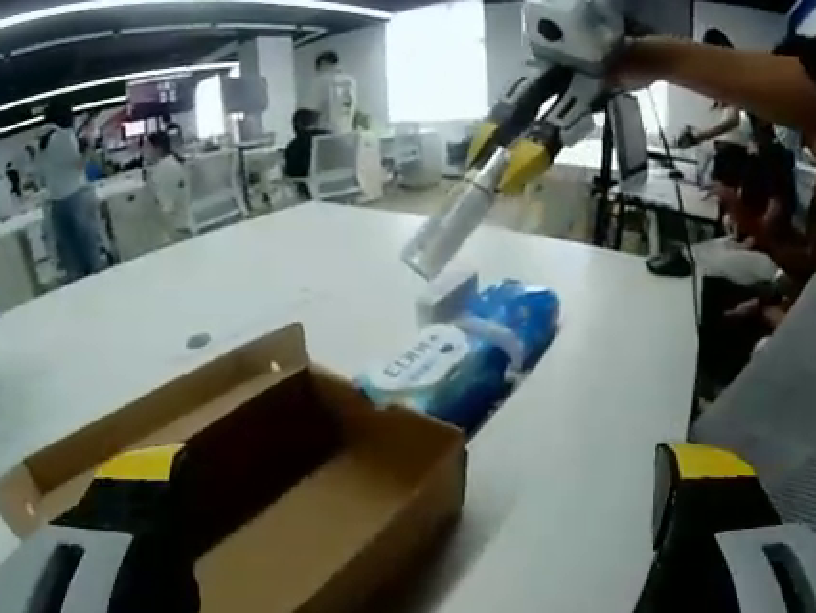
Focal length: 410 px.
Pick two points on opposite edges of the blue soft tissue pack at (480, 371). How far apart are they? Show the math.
Actual span ≈ 10.6 cm
Opposite edges: (442, 320), (502, 400)
Span in the image = √((502 − 442)² + (400 − 320)²) = 100 px
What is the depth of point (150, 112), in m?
2.636
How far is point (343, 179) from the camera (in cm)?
315.8
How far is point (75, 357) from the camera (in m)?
0.467
